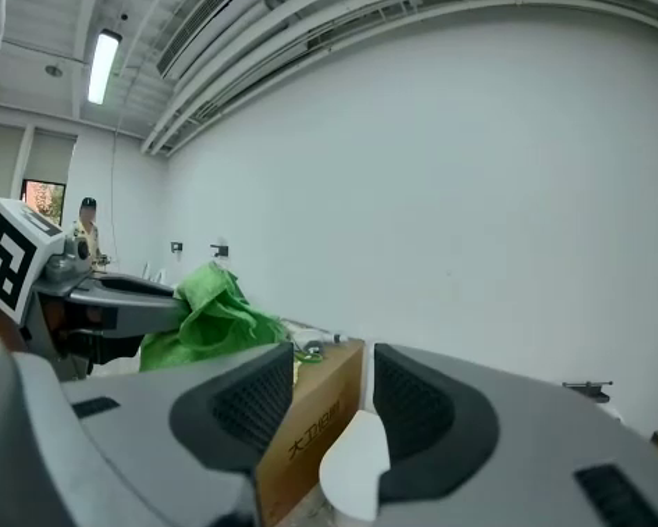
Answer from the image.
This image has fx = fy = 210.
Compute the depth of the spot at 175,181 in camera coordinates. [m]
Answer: 2.557 metres
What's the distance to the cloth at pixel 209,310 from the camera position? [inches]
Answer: 6.0 inches
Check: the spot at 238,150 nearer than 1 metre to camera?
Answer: no
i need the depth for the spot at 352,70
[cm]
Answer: 106.2 centimetres
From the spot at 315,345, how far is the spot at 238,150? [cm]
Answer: 179.0 centimetres
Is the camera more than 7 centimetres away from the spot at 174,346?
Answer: yes
